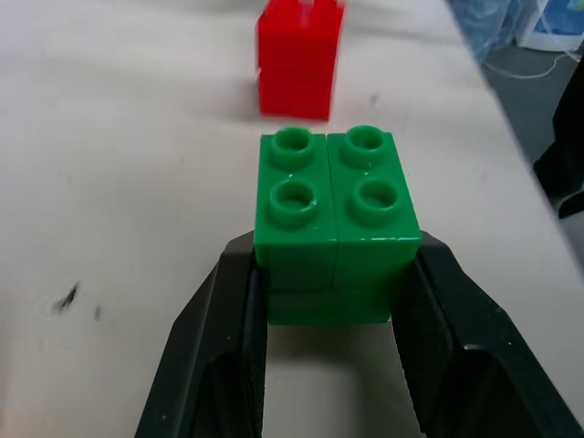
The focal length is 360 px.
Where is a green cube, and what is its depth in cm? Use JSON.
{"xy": [295, 239], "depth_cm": 7.2}
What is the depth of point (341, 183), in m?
0.08
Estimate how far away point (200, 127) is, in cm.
14.8
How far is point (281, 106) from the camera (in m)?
0.15
